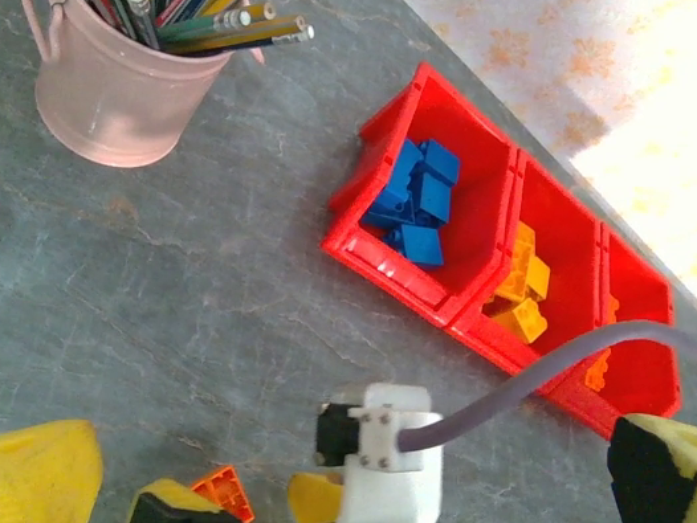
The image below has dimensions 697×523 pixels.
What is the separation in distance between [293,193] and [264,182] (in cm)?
2.5

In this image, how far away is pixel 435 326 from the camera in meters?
0.443

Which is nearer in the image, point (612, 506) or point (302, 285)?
point (302, 285)

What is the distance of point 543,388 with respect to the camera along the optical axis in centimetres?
44.4

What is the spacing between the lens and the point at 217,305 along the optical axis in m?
0.339

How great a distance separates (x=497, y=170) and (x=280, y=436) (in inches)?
11.32

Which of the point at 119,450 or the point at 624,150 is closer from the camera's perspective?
the point at 119,450

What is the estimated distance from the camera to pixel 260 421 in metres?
0.328

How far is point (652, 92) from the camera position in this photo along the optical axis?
1.957ft

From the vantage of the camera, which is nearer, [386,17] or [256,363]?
[256,363]

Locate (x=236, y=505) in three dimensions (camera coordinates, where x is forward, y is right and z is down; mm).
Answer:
(289, -62, 135)

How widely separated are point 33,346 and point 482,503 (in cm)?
33.5

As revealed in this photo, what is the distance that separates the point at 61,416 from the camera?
0.882ft

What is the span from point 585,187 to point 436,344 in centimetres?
40.0

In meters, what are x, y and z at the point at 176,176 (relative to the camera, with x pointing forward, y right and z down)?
(0.353, -0.117, -0.058)

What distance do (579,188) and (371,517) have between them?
0.615m

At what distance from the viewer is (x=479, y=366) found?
0.456 meters

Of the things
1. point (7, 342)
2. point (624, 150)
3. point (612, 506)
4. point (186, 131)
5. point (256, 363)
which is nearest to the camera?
point (7, 342)

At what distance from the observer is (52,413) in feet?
0.875

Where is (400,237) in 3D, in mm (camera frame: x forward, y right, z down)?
(410, 41, -19)

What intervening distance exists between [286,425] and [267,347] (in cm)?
5.2

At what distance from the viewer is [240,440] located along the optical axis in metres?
0.317

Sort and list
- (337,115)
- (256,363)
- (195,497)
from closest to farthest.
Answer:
1. (195,497)
2. (256,363)
3. (337,115)
